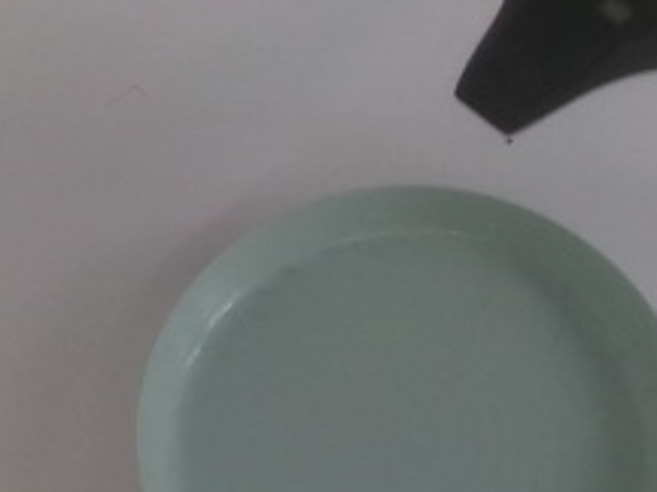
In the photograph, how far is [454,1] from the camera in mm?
634

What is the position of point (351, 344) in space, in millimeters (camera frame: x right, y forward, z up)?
(9, 514, -37)

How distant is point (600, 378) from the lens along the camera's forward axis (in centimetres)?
49.8

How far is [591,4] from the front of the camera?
1.064ft

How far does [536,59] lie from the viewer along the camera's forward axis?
13.38 inches

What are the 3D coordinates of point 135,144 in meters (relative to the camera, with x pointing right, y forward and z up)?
(-0.083, 0.595, 0.044)

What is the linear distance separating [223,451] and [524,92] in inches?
7.74

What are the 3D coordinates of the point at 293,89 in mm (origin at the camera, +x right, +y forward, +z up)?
(-15, 610, 69)

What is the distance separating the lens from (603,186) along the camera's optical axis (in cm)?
56.4

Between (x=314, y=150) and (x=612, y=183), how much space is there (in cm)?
12.6

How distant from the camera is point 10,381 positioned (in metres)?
0.51

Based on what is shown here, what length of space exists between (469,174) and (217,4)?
15.5 centimetres

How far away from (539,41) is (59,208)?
11.47 inches

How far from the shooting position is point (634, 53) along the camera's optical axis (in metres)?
0.34

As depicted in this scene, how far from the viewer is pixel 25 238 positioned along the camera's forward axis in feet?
1.85

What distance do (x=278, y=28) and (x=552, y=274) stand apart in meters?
0.19

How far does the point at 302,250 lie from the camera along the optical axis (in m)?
0.54
